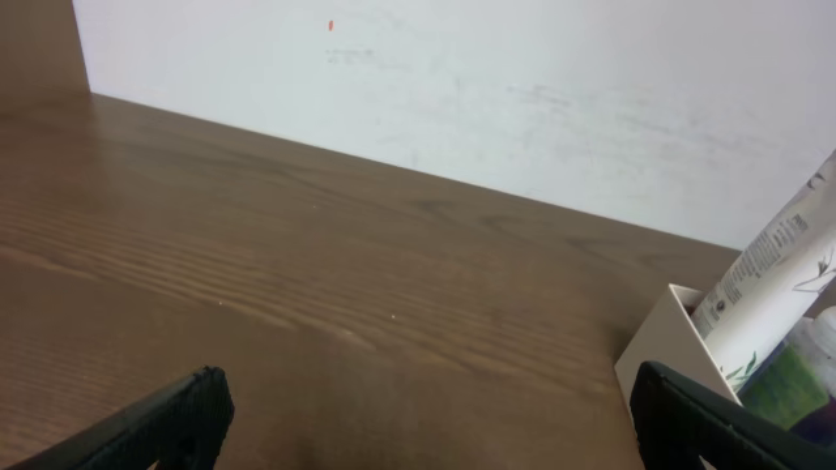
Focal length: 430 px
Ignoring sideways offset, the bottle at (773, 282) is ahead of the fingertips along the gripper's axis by 13.3 centimetres.
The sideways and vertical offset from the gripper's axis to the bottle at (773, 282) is 20.2 centimetres right and 5.7 centimetres down.
